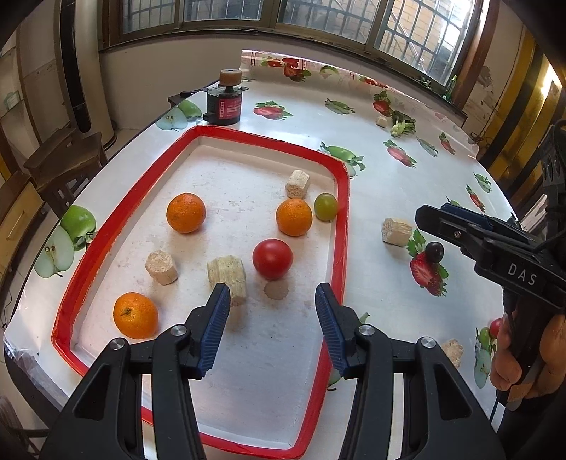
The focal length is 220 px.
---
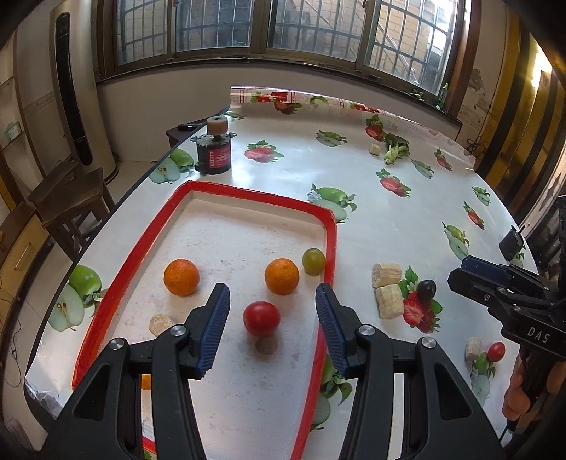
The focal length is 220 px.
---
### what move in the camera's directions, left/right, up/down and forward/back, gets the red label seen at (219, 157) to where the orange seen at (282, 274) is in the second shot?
right: 9.3 centimetres, down: 15.7 centimetres and back: 12.3 centimetres

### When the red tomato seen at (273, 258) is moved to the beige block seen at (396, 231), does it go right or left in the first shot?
right

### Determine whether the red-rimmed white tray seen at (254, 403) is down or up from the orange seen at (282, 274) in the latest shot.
down

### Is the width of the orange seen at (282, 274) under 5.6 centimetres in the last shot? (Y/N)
Y

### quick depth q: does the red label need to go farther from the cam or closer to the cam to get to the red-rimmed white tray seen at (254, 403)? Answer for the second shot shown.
closer

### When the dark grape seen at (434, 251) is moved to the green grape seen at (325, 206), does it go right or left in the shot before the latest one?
left

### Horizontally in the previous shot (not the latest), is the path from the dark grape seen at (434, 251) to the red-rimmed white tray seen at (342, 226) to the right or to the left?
left

